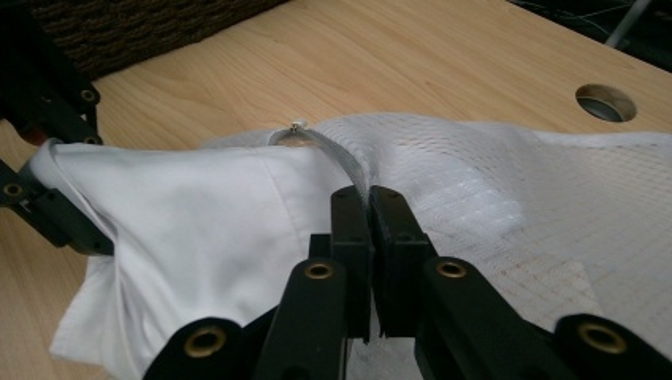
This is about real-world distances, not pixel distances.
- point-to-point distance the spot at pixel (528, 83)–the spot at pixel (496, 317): 0.33 m
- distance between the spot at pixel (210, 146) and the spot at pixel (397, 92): 0.17 m
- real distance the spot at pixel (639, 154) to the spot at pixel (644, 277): 0.11 m
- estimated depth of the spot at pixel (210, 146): 0.27 m
